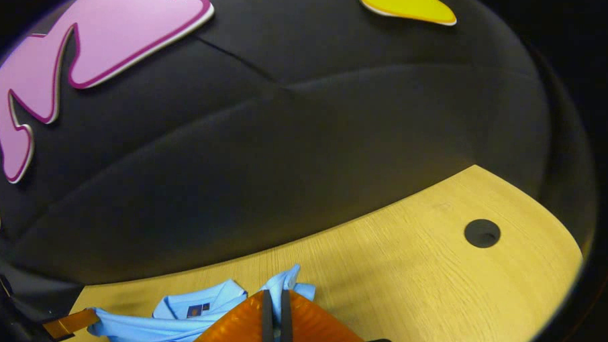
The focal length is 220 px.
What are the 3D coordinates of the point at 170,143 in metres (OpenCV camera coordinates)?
(-0.124, -0.033, 0.173)

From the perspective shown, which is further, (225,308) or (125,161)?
(225,308)

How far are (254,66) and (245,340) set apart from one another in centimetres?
21.0

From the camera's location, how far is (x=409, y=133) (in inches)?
9.33

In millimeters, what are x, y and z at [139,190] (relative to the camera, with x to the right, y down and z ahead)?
(-181, 19, 185)

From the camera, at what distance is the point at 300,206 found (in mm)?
260

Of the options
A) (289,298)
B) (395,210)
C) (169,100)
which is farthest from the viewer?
(395,210)

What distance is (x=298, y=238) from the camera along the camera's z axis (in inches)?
11.64

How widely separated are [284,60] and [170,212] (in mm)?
223

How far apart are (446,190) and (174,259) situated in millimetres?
449

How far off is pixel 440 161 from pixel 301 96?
0.776 feet

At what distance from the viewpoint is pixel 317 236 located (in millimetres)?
293

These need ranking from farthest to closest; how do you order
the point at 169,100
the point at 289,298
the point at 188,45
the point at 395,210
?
the point at 395,210, the point at 169,100, the point at 188,45, the point at 289,298

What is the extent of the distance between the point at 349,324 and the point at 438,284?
0.102m

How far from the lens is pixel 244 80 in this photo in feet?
0.541

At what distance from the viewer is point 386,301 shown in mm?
166

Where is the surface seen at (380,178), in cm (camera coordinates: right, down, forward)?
(10.0, 0.9, 26.7)

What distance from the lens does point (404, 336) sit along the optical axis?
0.393ft

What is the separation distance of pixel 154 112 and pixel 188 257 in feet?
0.797

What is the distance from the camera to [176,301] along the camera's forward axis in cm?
22.6

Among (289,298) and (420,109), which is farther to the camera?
(420,109)

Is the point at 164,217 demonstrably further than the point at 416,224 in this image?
No

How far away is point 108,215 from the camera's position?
0.604 ft
